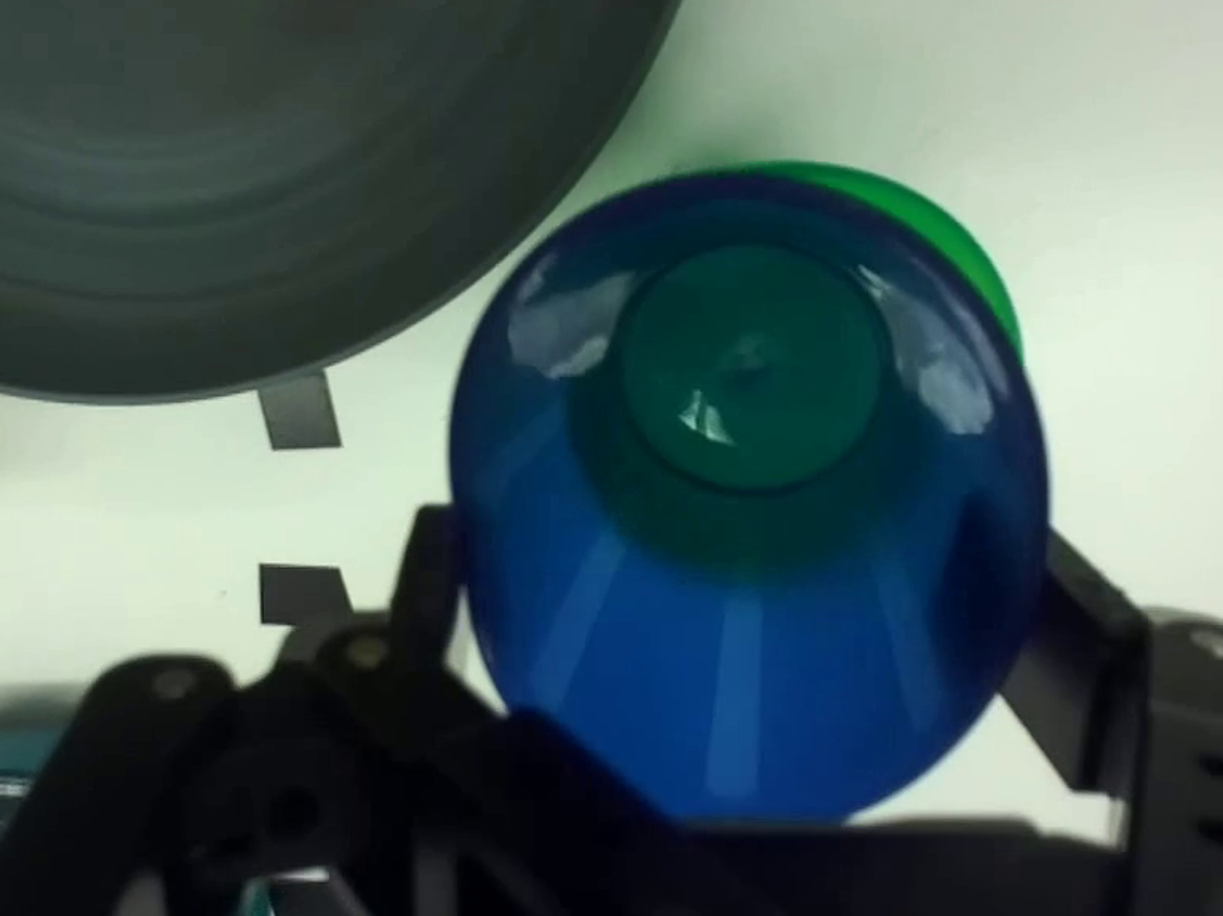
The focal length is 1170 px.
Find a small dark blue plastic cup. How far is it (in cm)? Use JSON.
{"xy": [728, 577], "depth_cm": 15.8}
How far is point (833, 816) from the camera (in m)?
0.147
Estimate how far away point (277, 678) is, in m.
0.122
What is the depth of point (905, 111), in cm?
25.1
